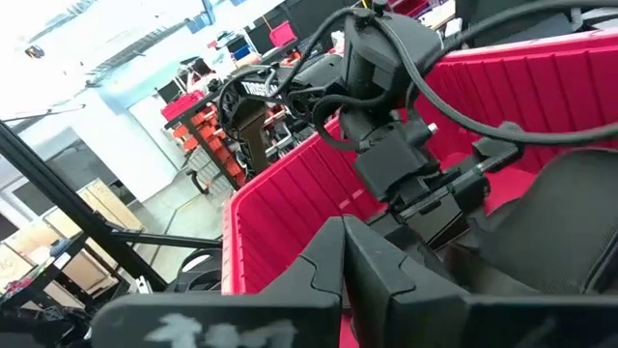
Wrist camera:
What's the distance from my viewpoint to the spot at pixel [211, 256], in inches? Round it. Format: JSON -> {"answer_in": 33}
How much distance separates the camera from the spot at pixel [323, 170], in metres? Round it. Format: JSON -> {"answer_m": 0.57}
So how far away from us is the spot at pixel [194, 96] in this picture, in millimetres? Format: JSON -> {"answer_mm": 2558}
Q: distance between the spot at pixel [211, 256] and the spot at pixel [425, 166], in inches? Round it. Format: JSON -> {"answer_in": 28}
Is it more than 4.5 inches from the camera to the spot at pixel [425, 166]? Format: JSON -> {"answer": true}
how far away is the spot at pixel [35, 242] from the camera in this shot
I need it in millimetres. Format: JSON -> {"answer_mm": 3165}
